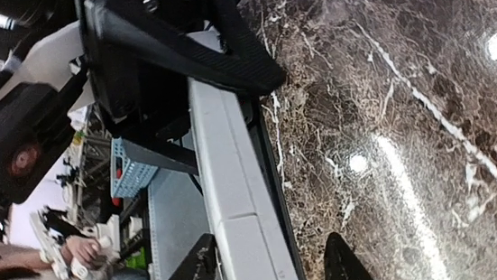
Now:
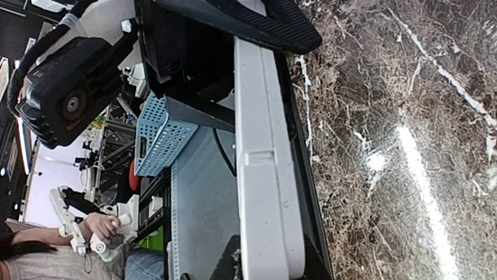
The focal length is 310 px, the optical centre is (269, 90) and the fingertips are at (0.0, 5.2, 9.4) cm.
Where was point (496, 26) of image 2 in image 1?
[474, 43]
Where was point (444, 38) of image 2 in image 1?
[418, 57]
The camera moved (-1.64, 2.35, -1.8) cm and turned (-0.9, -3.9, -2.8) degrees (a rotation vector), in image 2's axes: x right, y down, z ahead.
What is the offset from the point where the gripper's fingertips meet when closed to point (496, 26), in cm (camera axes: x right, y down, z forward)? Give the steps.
In image 1: (474, 43)
Lens distortion: too large to triangulate
Estimated depth ≈ 21.9 cm
Right of the camera ≈ 20.1 cm
Down from the camera ≈ -5.6 cm
Offset = (right, down, depth) − fingertips = (20.1, -5.6, 21.9) − (0.0, 5.2, 9.4) = (20.1, -10.8, 12.5) cm
Between the fingers? no
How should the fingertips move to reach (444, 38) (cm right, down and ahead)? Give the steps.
In image 1: (418, 57)
Lens distortion: too large to triangulate
Estimated depth ≈ 26.5 cm
Right of the camera ≈ 17.0 cm
Down from the camera ≈ -5.0 cm
Offset = (right, down, depth) − fingertips = (17.0, -5.0, 26.5) − (0.0, 5.2, 9.4) = (17.0, -10.2, 17.1) cm
Between the fingers? no
